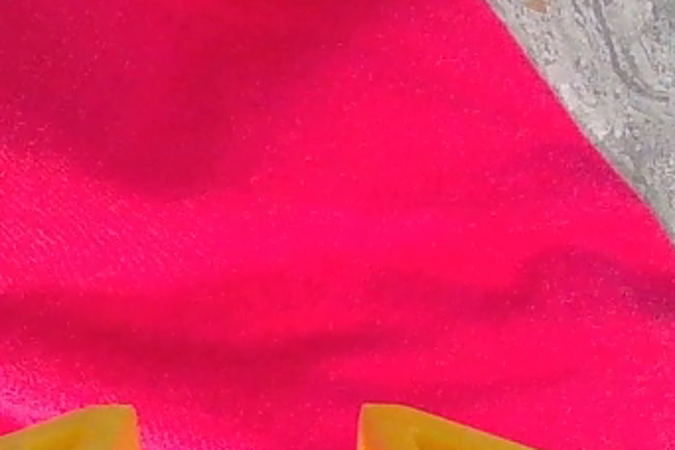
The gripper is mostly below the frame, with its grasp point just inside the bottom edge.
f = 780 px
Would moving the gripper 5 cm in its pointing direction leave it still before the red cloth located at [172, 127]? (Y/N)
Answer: Y
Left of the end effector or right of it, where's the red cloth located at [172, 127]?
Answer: left
